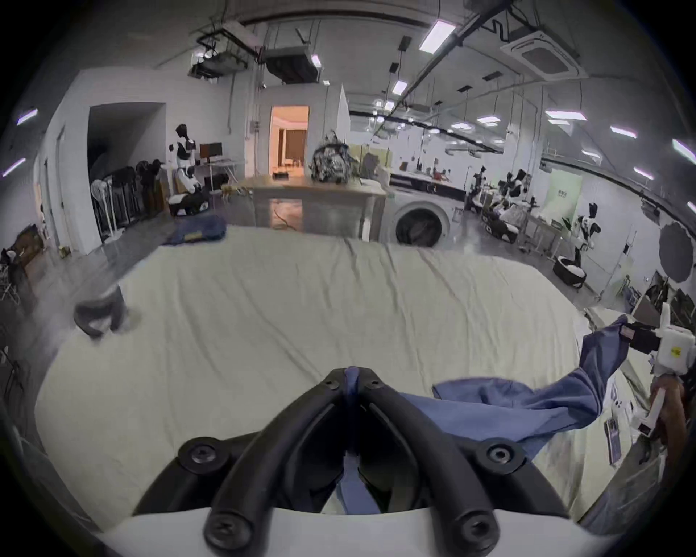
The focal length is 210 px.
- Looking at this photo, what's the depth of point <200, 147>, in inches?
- 128.9 in
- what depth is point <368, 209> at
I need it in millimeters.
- 1339 mm
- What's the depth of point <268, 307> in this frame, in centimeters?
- 47.0 cm
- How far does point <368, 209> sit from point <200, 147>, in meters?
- 4.751 m
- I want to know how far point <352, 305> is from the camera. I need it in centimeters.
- 52.0 cm
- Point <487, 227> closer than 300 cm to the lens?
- No
